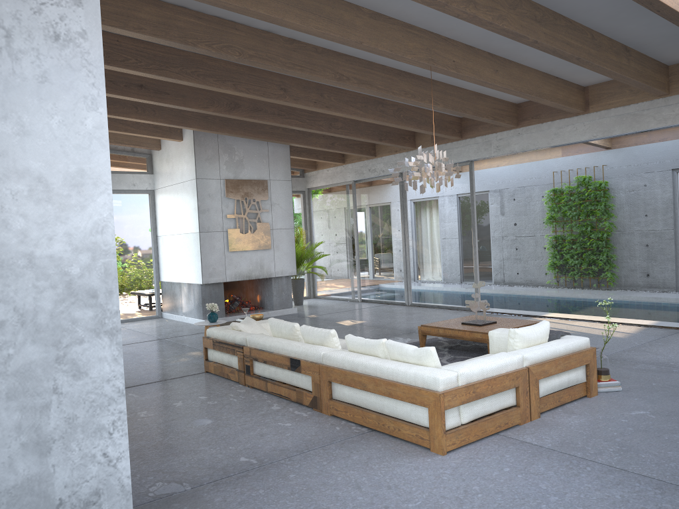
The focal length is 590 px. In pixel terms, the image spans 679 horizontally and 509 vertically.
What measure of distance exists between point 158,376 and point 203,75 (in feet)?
12.4

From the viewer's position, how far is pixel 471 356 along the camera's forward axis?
271 inches

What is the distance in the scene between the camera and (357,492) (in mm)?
3427

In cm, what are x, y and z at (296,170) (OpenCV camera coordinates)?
(-105, -206, 1444)

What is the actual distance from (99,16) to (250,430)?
3.59 metres

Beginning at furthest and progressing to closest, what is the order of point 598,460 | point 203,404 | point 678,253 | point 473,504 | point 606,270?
point 606,270 → point 678,253 → point 203,404 → point 598,460 → point 473,504

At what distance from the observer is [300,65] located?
7.03m

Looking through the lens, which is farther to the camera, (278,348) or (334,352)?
(278,348)

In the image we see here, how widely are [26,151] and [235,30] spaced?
17.6ft

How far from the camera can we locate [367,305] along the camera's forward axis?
491 inches

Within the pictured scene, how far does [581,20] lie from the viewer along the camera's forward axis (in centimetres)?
637

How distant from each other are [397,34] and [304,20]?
4.01 ft

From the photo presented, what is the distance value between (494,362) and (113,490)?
3.16 m

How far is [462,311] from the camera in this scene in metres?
11.0

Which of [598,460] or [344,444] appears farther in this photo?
[344,444]

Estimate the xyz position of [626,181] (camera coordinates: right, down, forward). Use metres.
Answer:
(6.13, -1.57, 12.56)

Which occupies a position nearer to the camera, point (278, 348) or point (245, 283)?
point (278, 348)

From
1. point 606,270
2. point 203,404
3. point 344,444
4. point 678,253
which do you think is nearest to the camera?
point 344,444

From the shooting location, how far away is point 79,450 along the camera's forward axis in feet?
5.59

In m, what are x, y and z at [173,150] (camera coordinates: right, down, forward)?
(-3.20, -2.02, 11.35)

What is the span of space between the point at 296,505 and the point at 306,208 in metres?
11.6

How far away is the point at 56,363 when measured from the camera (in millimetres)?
1670

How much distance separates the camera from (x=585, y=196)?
1309 cm
